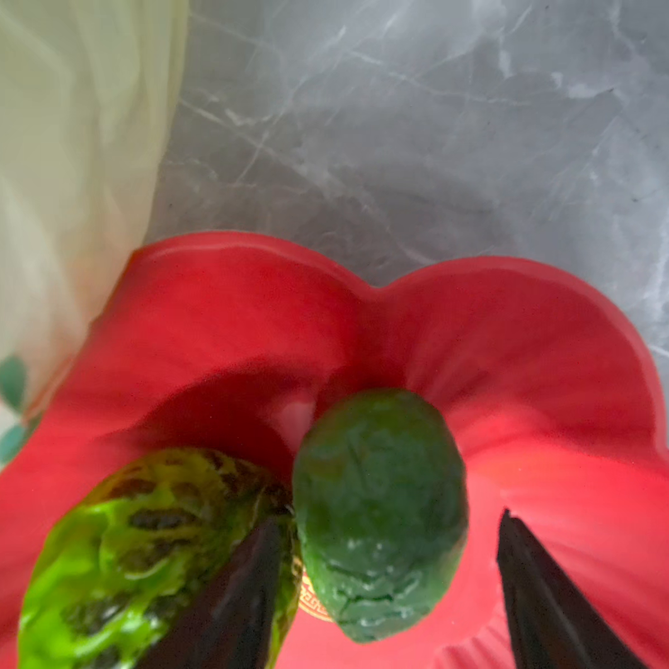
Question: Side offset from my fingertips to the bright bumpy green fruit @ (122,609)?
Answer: Should be 0.057 m left.

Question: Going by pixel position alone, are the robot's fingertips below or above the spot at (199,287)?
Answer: In the photo, the robot's fingertips are below the spot at (199,287).

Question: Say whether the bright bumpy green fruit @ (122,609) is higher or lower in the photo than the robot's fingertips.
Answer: The bright bumpy green fruit @ (122,609) is lower in the photo.

